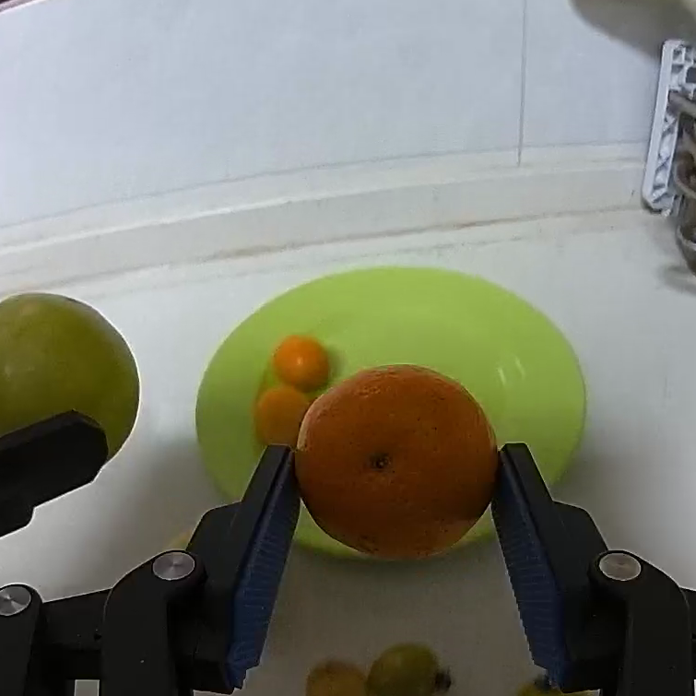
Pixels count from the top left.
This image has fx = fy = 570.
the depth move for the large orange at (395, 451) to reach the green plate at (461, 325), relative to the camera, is farther
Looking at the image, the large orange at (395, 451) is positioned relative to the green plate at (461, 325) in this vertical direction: down.
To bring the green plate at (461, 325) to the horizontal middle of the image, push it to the left.
